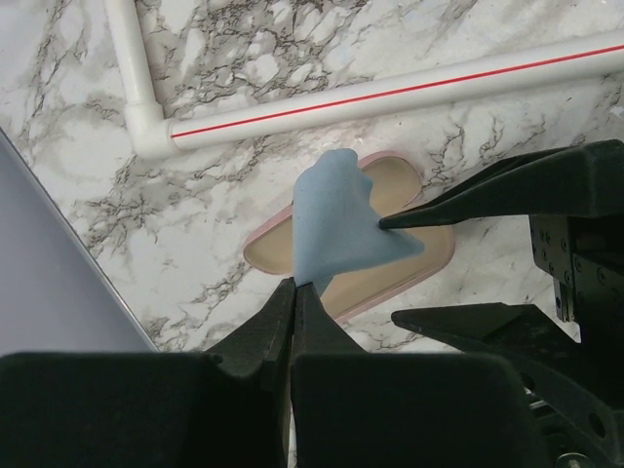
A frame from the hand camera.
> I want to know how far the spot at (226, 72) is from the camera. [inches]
Estimated at 13.1 inches.
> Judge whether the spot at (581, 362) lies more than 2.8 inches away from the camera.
yes
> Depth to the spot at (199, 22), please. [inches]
Estimated at 12.9 inches.
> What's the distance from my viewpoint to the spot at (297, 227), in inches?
It's about 6.1 inches away.
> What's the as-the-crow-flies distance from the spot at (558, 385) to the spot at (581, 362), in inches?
Best guess: 0.6 inches.
